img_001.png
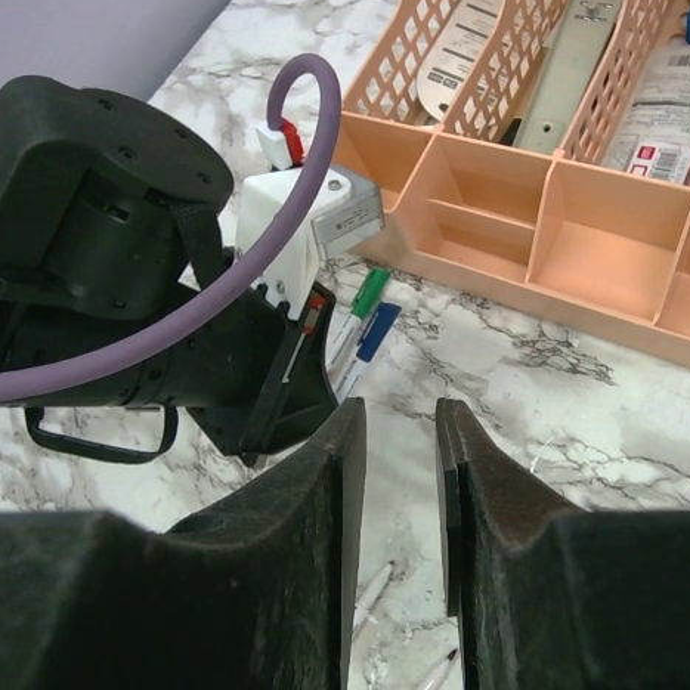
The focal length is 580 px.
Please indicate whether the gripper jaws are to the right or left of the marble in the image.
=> left
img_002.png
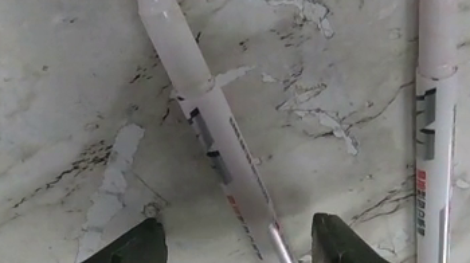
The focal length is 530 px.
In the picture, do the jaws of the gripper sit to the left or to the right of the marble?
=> right
